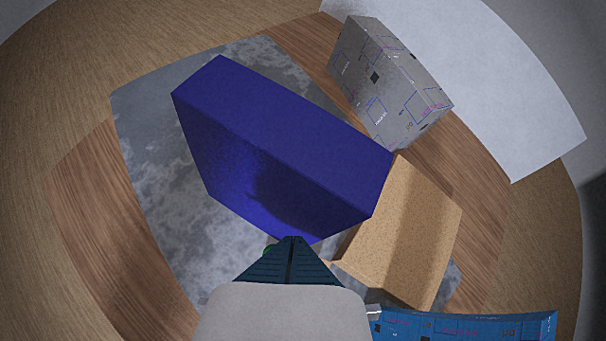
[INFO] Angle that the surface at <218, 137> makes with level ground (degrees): 90°
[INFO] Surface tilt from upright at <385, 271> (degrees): 90°
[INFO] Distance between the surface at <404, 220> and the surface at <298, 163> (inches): 9.0 inches
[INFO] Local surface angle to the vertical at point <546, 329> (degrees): 89°
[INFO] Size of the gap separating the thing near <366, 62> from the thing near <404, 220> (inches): 0.4 inches
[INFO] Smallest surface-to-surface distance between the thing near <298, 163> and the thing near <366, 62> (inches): 6.4 inches
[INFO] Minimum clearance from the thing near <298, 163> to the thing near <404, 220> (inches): 1.7 inches
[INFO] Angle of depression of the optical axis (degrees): 62°
